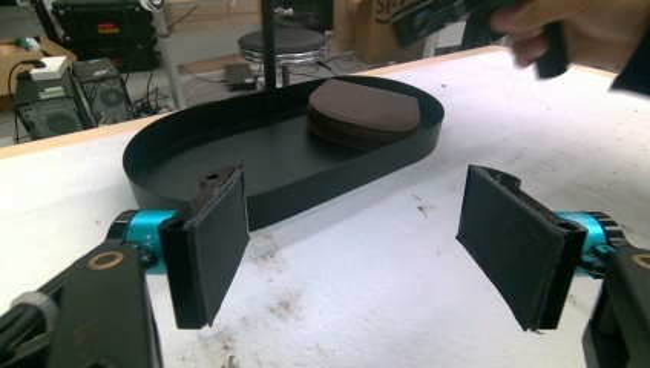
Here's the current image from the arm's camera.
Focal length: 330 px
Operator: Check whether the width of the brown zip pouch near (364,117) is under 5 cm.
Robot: nope
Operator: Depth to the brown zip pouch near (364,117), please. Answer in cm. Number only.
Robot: 31.2
